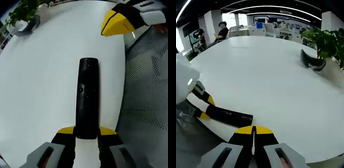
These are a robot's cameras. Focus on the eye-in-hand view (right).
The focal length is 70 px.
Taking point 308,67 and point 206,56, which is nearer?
point 308,67

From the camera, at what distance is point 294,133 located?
5.89 inches

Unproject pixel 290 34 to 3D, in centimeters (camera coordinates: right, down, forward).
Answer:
(108.4, -169.1, 193.1)

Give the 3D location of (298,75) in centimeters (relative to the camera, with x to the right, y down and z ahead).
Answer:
(18.2, -4.3, 31.2)

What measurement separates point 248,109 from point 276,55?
37.3 centimetres

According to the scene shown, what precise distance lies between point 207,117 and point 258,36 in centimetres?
110.3

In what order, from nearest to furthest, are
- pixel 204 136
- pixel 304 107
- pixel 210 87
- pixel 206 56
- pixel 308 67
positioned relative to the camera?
pixel 204 136, pixel 304 107, pixel 210 87, pixel 308 67, pixel 206 56

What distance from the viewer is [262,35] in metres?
2.147

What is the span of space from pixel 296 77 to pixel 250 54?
0.313 m

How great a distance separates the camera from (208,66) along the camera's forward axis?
0.378 metres

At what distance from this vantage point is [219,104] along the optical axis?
0.210m

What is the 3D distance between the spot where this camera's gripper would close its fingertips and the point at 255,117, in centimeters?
7.0

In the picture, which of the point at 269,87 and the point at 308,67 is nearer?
the point at 269,87

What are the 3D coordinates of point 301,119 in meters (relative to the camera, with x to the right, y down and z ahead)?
(0.128, 0.103, 0.176)

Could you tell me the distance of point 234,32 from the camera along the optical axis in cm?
198.9

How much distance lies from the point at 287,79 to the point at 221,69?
1.060 feet

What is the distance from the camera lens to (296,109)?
200 millimetres

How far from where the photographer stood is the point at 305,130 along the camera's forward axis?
0.499ft

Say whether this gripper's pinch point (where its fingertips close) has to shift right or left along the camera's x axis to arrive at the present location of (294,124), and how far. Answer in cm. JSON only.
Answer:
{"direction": "right", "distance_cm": 10.0}

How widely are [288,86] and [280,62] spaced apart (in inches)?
6.84

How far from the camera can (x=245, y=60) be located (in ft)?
1.306

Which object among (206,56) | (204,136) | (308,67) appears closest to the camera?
(204,136)

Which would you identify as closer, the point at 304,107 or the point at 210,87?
the point at 304,107

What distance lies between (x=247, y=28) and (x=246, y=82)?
293.9cm

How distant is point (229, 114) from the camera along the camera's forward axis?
0.170m

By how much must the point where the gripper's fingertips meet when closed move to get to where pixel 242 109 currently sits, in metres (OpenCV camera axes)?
(-0.048, 0.011, 0.077)

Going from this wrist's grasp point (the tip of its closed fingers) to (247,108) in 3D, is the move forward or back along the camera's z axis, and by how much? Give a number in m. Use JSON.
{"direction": "forward", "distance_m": 0.081}
